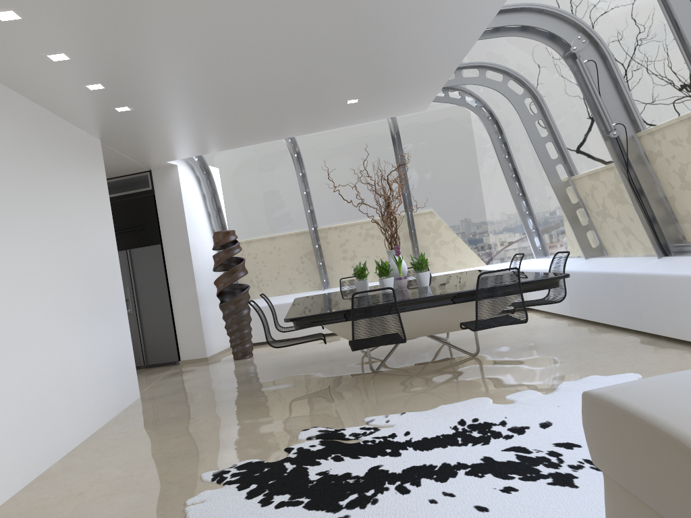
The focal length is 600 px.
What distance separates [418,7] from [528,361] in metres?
3.19

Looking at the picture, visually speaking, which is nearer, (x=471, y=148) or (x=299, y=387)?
(x=299, y=387)

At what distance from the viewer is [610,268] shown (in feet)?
20.6

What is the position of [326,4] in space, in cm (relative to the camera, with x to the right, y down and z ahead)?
(-13, -172, 404)

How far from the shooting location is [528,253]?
9.30 meters

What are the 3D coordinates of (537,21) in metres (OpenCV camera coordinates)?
(1.79, -2.22, 5.59)

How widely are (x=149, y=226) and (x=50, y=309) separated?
4177mm

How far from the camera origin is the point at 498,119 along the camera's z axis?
28.3 feet

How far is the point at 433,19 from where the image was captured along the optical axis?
462cm

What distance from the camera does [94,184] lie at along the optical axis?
6279 millimetres

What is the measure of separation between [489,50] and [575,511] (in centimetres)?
546

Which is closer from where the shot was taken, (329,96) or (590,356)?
(590,356)

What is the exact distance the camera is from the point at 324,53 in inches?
197

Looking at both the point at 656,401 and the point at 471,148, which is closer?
the point at 656,401

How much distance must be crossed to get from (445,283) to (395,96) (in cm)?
220

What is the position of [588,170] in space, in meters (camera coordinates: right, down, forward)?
(2.80, -1.02, 6.90)

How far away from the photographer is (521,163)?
8.62 metres

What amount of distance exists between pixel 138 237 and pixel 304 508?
22.3ft

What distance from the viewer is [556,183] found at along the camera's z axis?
724 centimetres

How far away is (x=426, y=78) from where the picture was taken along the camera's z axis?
20.4 ft

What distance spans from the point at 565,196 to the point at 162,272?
223 inches

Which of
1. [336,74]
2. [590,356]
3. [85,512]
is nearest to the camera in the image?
[85,512]

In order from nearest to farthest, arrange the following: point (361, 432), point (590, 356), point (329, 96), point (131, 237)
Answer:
1. point (361, 432)
2. point (590, 356)
3. point (329, 96)
4. point (131, 237)
